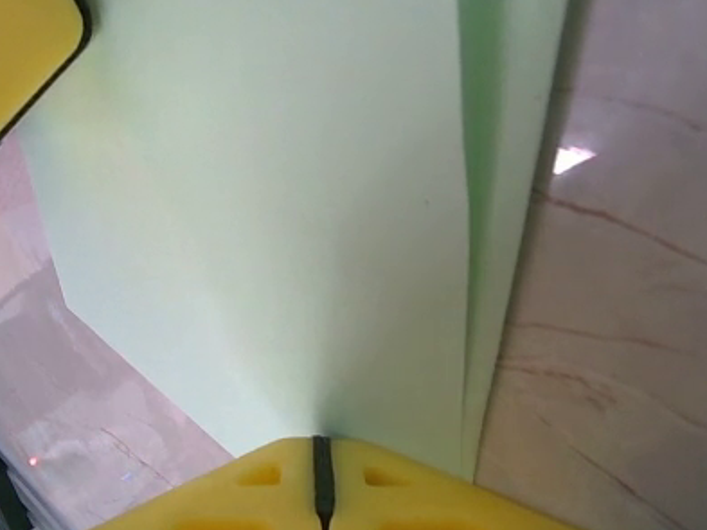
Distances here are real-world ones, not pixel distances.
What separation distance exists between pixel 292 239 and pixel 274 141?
0.012 meters

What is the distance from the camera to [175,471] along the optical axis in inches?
5.87

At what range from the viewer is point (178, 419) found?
0.435ft

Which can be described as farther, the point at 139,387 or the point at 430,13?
the point at 139,387

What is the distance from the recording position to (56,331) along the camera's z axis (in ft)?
0.534

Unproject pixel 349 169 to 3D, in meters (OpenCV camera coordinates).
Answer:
(0.000, -0.009, 0.067)

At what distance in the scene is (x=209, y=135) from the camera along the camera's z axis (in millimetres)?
80

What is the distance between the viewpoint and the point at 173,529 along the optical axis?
2.77 inches

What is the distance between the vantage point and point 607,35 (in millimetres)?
45

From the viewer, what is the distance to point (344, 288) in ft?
0.253

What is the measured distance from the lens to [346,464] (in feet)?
0.272

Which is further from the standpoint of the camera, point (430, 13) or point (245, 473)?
point (245, 473)

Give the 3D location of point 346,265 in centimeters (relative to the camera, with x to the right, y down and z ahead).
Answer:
(-0.1, 0.0, 7.5)

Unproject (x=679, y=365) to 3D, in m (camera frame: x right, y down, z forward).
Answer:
(0.024, 0.007, 0.054)

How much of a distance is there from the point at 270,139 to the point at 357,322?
22mm

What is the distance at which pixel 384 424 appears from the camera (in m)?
0.085

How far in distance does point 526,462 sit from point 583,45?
0.042 m

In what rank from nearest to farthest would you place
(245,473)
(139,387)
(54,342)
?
(245,473)
(139,387)
(54,342)

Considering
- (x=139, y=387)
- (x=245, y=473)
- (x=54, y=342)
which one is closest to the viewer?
(x=245, y=473)

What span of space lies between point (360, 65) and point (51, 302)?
119 millimetres

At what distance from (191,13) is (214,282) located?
38 millimetres

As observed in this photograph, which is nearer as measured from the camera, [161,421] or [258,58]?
[258,58]
